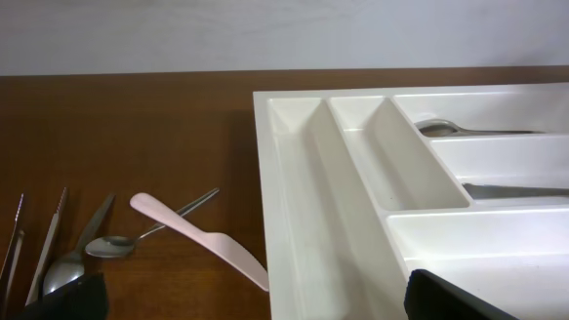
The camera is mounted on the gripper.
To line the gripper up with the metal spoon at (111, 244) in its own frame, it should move 0.131 meters left and 0.107 meters down.
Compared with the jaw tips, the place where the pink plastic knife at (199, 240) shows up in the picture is higher.
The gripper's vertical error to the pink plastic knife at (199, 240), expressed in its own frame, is 0.111 meters down.
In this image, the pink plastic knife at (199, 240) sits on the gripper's left.
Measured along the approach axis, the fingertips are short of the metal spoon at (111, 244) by 0.155 meters.
